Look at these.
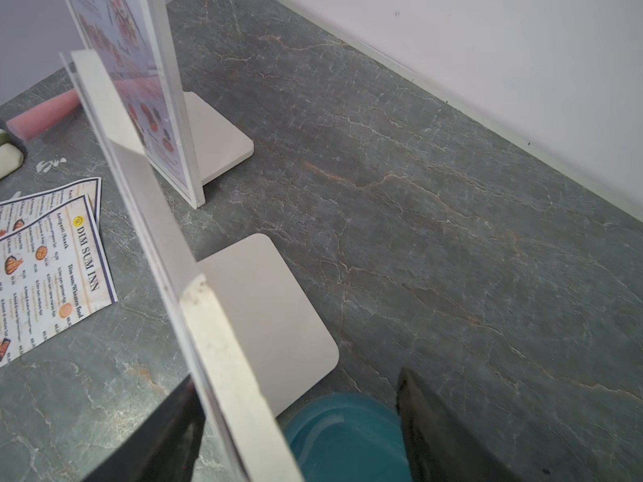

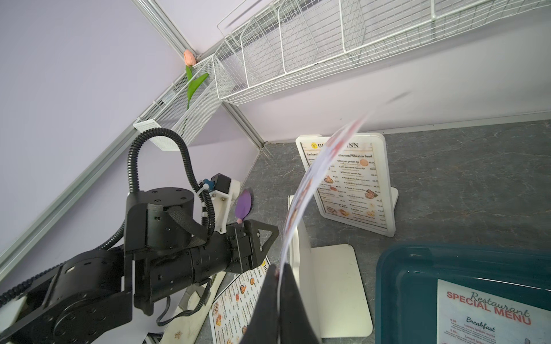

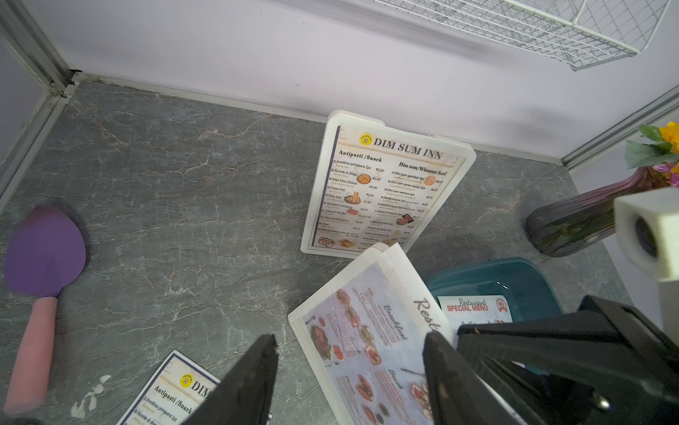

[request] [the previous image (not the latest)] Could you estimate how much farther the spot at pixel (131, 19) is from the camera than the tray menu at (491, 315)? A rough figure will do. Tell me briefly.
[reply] 11in more distance.
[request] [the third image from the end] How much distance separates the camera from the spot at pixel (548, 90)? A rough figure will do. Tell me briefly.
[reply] Approximately 12in.
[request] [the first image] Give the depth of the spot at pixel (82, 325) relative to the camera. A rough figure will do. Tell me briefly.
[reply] I'd estimate 10in.
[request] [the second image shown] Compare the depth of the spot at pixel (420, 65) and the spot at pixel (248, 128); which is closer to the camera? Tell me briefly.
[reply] It looks like the spot at pixel (420, 65) is nearer.
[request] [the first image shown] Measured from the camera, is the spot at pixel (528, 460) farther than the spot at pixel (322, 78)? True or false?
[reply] False.
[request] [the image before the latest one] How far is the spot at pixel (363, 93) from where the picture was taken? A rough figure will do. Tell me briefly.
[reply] Maybe 20in.
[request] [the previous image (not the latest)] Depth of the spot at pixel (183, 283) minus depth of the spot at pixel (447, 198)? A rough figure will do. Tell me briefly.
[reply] Close to -6in.
